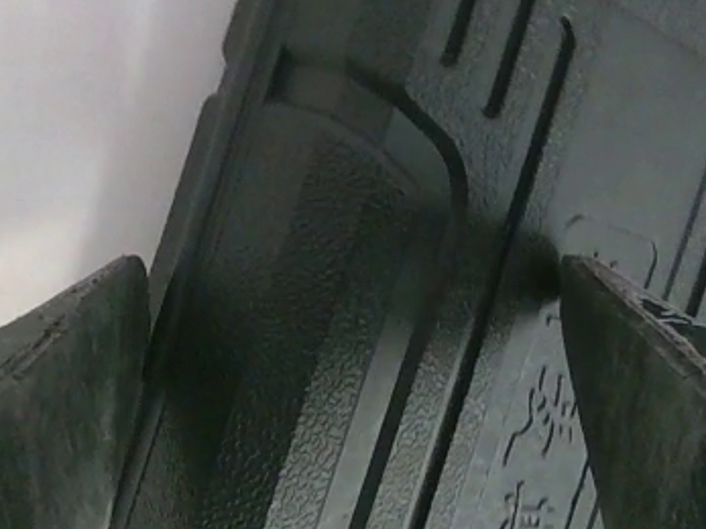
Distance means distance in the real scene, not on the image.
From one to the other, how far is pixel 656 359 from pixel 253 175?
6.4 centimetres

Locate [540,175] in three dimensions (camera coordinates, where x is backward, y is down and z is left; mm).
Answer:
(-140, -16, -33)

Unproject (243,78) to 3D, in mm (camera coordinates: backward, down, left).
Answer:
(-128, -31, 18)

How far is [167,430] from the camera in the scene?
0.420 ft

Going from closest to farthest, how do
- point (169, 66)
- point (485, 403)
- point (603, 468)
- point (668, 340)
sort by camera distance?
point (668, 340)
point (603, 468)
point (485, 403)
point (169, 66)

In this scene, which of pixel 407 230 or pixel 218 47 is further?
pixel 218 47

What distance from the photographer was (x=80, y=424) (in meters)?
0.115

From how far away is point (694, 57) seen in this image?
0.158 m

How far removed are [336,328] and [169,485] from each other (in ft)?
0.116

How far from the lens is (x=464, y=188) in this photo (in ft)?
0.428

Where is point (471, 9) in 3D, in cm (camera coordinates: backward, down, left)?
(-12.1, -4.0, -1.9)

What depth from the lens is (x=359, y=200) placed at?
119mm

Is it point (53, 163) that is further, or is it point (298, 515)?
point (53, 163)

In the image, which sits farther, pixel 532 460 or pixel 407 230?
pixel 532 460

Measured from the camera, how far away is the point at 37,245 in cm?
16.6

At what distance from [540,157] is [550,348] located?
0.038 m

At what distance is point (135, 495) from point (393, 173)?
66mm

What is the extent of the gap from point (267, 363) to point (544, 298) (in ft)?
0.185

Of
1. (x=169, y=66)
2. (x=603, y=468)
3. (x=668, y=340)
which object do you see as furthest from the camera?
(x=169, y=66)

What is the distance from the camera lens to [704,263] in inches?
7.04

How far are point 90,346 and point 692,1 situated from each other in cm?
12.9

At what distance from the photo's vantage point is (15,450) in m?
0.094

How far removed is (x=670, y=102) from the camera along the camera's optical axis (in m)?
0.156
